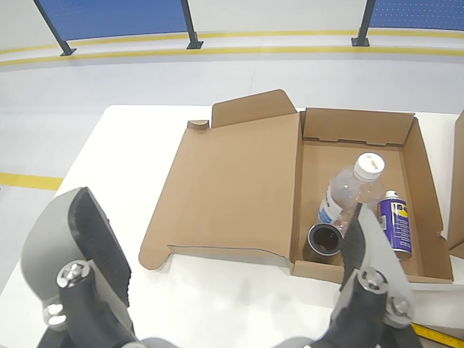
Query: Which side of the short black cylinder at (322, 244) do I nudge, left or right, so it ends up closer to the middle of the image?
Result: right
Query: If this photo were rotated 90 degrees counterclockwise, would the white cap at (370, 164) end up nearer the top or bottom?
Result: top
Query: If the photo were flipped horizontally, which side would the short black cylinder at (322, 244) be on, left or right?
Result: left
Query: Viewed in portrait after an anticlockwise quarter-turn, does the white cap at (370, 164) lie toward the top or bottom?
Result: top
